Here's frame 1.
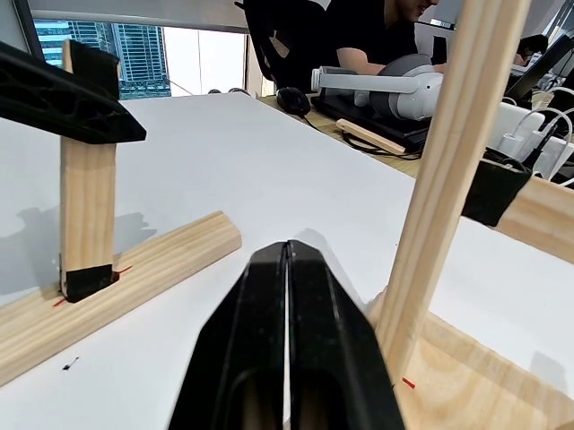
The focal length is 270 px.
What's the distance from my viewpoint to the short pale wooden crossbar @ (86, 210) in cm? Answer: around 16.2 cm
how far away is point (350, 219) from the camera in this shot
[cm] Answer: around 29.9 cm
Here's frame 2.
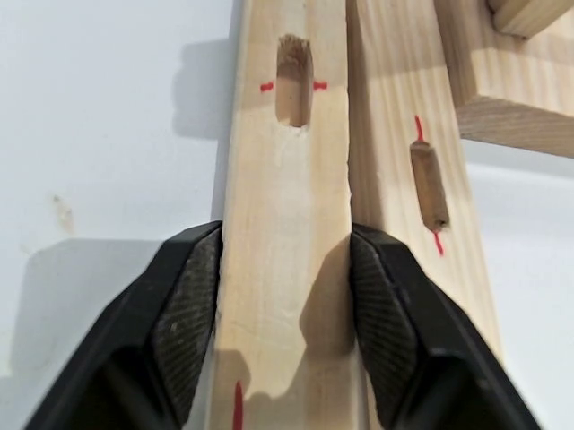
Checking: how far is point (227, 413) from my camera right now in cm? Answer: around 7.1 cm
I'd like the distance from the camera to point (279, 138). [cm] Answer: around 9.4 cm
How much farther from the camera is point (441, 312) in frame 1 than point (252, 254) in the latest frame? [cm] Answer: 13.8 cm
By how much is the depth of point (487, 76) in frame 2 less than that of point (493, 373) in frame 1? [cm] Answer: 5.1 cm
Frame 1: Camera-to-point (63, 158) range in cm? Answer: around 14.8 cm
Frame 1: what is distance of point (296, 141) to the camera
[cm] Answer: around 44.6 cm
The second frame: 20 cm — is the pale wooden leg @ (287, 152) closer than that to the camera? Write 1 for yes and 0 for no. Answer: 1
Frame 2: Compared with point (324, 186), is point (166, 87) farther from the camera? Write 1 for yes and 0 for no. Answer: 1
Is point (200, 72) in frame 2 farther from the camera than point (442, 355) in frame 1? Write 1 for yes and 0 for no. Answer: 0
